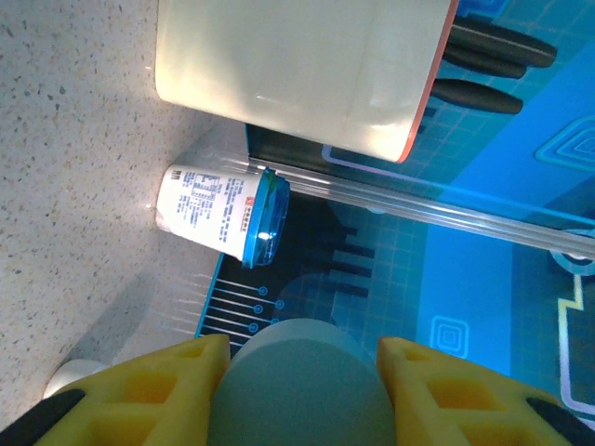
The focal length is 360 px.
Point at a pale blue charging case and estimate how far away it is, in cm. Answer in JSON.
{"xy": [302, 390], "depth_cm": 7.2}
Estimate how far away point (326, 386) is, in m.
0.072
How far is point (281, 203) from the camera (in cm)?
34.6
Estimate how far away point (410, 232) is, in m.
0.792
